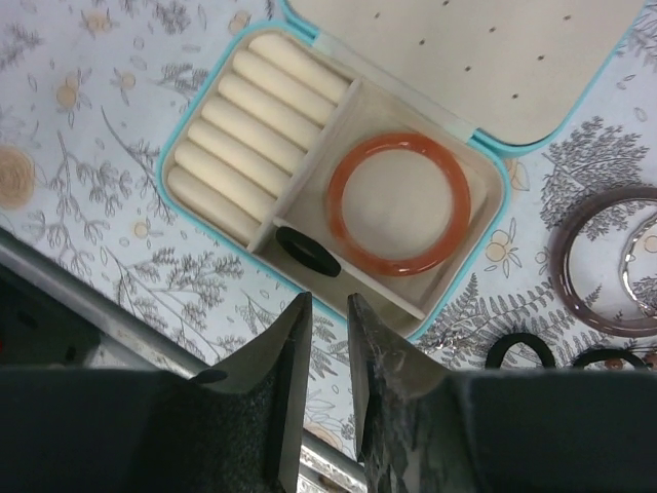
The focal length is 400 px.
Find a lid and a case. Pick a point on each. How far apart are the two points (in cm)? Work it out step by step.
Lid: at (507, 66), depth ≈ 18.7 cm
Case: at (485, 77), depth ≈ 18.9 cm
Gap in the image plane ≈ 1.1 cm
Depth gap = 18.9 - 18.7 = 0.2 cm
Distance = sqrt(gap in the image plane^2 + depth gap^2) = sqrt(1.1^2 + 0.2^2) = 1.1 cm
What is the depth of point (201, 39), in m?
0.231
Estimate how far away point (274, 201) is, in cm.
20.4
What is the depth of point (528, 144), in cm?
19.0
